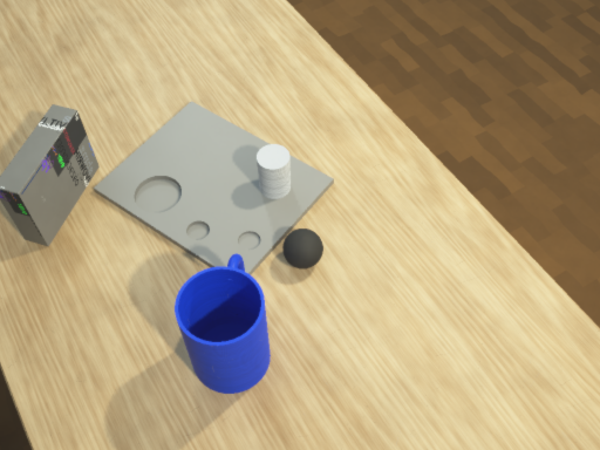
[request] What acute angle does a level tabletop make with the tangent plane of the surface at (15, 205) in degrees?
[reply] 90°
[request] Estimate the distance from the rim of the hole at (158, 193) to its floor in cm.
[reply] 0.7 centimeters
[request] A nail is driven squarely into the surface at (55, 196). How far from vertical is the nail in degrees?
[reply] 90°
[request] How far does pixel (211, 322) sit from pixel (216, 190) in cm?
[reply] 17.5 centimeters
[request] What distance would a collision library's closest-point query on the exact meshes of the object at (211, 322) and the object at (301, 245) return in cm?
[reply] 5.4 centimeters
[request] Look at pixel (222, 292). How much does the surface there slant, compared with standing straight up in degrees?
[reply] 0°
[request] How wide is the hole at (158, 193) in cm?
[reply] 5.5 centimeters
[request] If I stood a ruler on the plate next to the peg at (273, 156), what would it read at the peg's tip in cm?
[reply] 5.2 centimeters
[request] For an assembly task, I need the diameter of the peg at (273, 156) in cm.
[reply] 3.6 centimeters
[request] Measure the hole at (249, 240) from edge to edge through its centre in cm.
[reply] 2.5 centimeters
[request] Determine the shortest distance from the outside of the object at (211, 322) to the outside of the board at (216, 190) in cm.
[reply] 2.5 centimeters
